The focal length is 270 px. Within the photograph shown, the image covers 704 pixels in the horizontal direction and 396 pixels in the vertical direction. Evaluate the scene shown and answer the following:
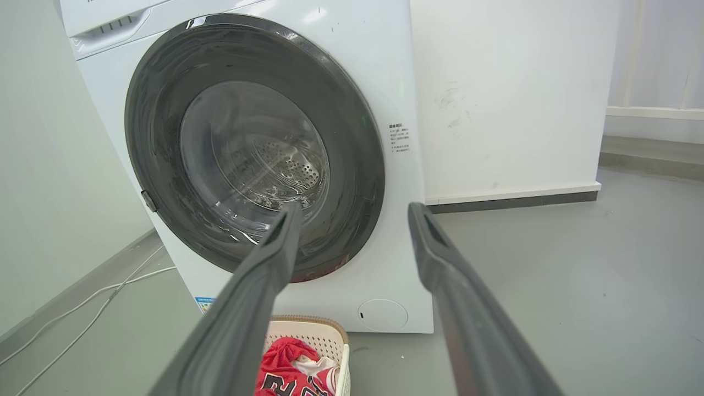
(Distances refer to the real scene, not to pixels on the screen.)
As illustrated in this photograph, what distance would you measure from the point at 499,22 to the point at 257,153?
33.02 inches

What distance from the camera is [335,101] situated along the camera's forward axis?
1.270ft

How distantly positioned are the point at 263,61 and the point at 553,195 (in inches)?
44.29

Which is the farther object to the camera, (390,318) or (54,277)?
(54,277)

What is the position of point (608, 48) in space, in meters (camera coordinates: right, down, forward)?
(0.805, -0.452, 0.798)

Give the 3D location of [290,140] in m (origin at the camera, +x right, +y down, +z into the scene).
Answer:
(-0.111, -0.102, 0.517)

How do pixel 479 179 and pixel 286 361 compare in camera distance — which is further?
pixel 479 179

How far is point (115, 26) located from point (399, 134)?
504 millimetres

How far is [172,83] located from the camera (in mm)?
443

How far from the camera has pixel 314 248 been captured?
0.51 metres

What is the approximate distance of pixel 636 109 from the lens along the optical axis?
1.20 meters

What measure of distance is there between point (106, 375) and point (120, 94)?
0.75 metres

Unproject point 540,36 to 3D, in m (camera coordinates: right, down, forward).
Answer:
(0.595, -0.492, 0.818)

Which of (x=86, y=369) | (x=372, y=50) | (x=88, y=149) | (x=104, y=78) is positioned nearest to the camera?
(x=372, y=50)

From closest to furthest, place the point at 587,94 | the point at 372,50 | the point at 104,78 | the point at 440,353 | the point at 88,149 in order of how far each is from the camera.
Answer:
the point at 372,50
the point at 104,78
the point at 440,353
the point at 587,94
the point at 88,149

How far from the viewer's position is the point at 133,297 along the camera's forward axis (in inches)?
39.44

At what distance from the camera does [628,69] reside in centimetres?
116.3

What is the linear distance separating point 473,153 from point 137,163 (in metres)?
1.00

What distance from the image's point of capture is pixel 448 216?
110.9 centimetres

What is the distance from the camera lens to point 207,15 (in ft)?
1.31

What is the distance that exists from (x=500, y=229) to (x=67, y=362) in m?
1.46

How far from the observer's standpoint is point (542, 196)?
1031 millimetres

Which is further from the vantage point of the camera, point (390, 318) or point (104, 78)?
point (390, 318)
